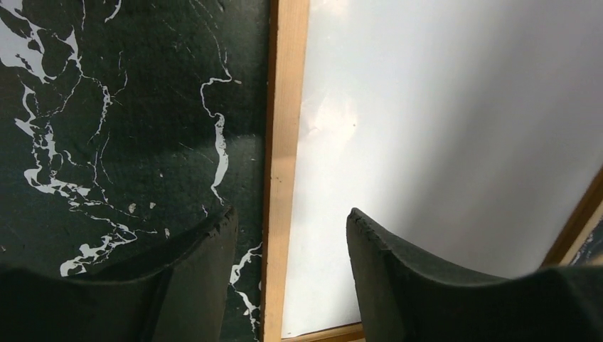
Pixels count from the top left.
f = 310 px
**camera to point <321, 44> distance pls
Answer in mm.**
169 mm or so.

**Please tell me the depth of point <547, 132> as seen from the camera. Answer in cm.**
The depth is 25.1 cm.

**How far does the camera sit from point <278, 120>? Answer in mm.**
The camera is 178 mm from point <278, 120>.

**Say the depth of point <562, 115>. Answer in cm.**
Estimated at 24.6 cm.

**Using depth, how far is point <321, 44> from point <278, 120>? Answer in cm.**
roughly 4.8 cm

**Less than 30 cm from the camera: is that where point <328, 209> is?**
yes

